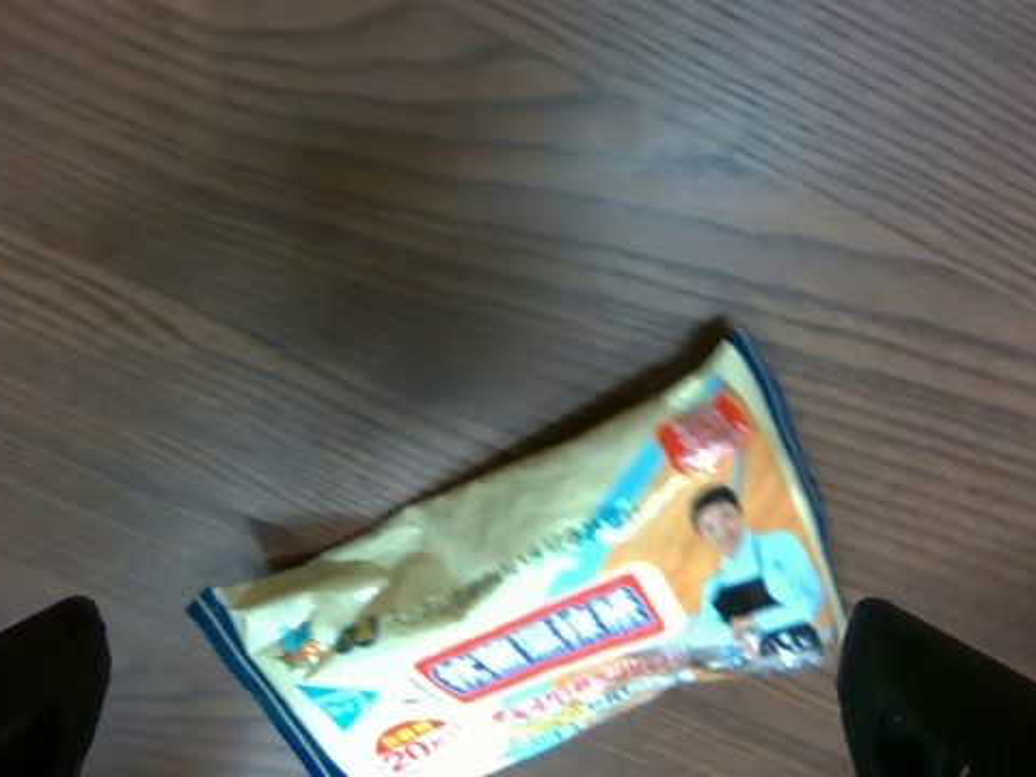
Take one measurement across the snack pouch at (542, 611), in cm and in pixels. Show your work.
Actual size ≈ 22.8 cm
Opposite edges: (286, 737), (813, 479)
Size in the image = sqrt((813 - 286)^2 + (737 - 479)^2) = 587 px
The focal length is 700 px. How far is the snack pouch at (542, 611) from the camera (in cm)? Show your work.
Distance = focal length * actual size / size in the image = 700 * 22.8 / 587 = 27.2 cm
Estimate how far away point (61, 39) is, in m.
0.222
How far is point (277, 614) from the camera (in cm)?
26.9
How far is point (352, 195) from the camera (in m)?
0.234
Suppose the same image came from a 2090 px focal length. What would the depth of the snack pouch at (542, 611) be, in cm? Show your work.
Distance = focal length * actual size / size in the image = 2090 * 22.8 / 587 = 81.2 cm
